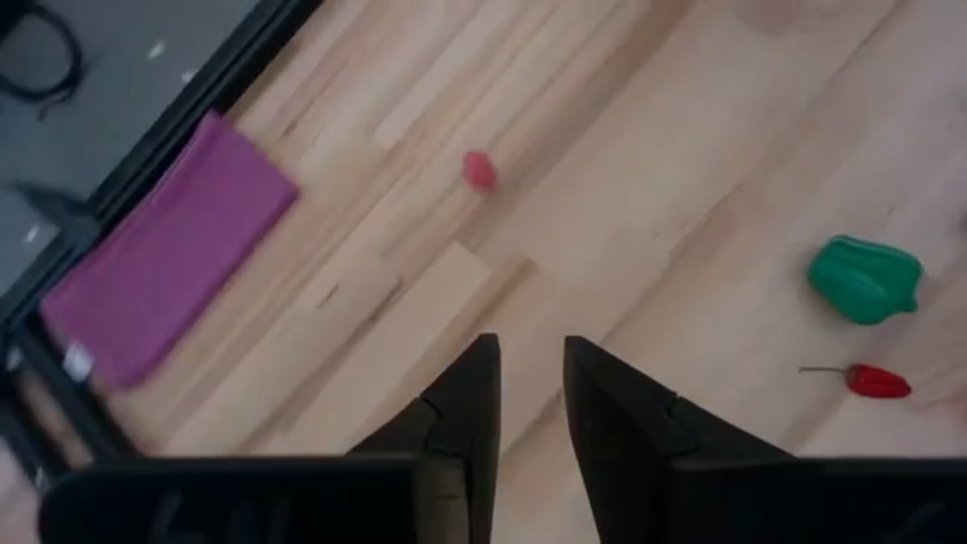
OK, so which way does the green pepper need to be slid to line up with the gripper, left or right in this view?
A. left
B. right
A

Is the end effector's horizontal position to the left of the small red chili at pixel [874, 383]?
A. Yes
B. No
A

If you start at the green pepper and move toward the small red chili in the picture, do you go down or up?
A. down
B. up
A

